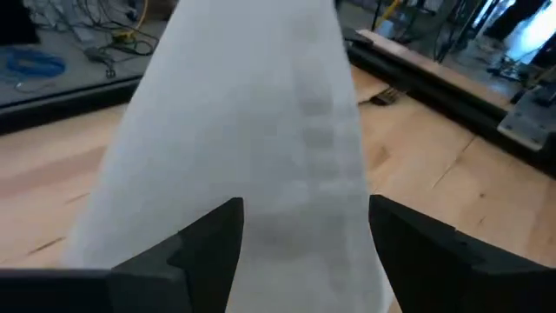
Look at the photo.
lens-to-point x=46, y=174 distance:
217 millimetres
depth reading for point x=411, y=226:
75 millimetres
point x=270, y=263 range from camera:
137 millimetres
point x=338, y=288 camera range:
144 millimetres
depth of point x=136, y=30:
2097 millimetres
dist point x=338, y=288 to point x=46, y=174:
231 millimetres
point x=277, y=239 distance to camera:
136 millimetres
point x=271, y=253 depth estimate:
136 millimetres
